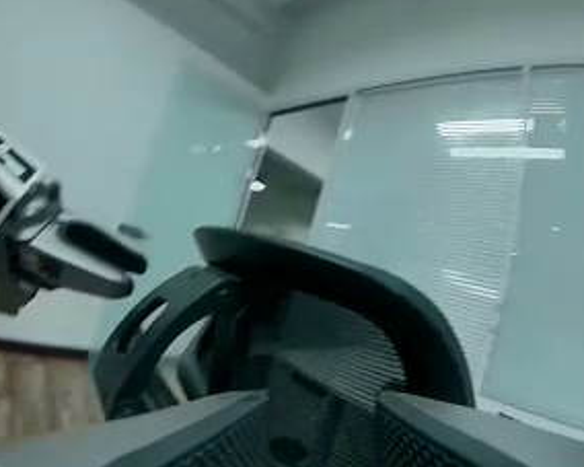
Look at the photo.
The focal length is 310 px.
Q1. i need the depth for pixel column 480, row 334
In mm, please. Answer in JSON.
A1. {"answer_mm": 1099}

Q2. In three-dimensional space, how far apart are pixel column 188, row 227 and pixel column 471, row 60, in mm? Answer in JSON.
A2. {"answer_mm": 2168}

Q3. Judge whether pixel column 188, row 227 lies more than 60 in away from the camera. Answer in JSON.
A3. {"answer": true}

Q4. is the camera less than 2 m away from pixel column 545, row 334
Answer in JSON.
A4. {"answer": true}

